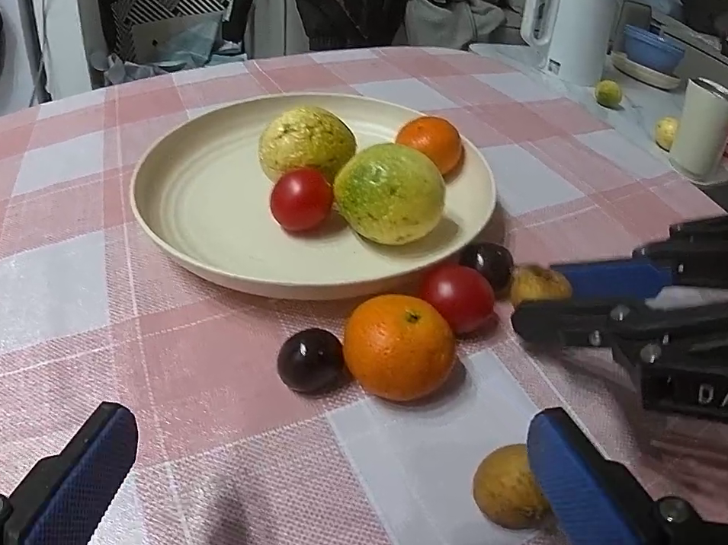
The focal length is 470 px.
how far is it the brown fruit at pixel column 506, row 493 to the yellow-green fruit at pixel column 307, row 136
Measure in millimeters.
192 mm.
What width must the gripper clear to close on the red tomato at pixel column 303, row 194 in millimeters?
32 mm.
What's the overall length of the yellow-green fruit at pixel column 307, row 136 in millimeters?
52 mm.
